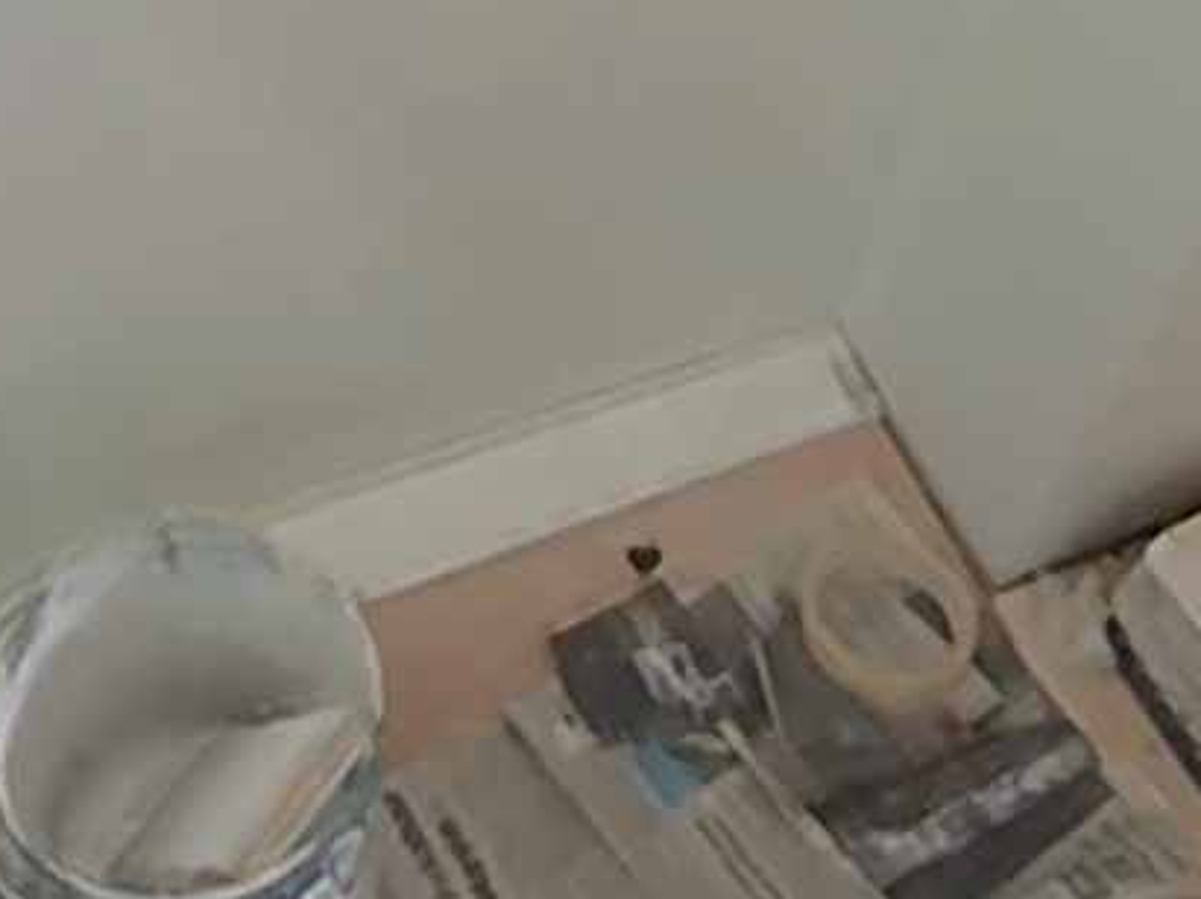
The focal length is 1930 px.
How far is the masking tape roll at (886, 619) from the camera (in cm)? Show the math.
Edges: (800, 629), (979, 629)
Physical size ~ 9.7 cm
Size in pixels = 979 - 800 = 179 px
Depth = focal length * physical size / size in pixels = 1930 * 9.7 / 179 = 104.6 cm
